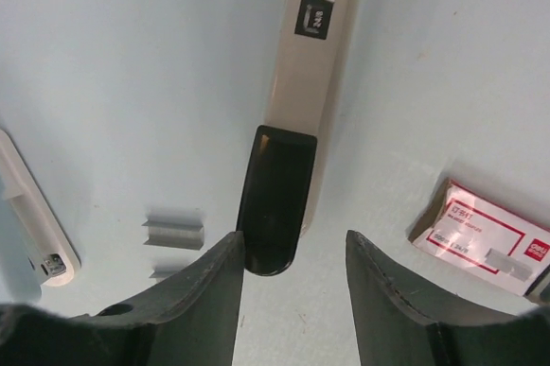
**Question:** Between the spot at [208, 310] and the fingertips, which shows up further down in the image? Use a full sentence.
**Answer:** The spot at [208, 310] is further down in the image.

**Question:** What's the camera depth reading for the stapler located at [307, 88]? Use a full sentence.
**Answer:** The picture puts the stapler located at [307, 88] at a depth of 14.7 cm.

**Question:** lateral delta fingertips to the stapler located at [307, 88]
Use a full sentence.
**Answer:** Laterally, the stapler located at [307, 88] lies away from the gripper tips by 0.5 cm right.

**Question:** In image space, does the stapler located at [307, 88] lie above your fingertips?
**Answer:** Yes.

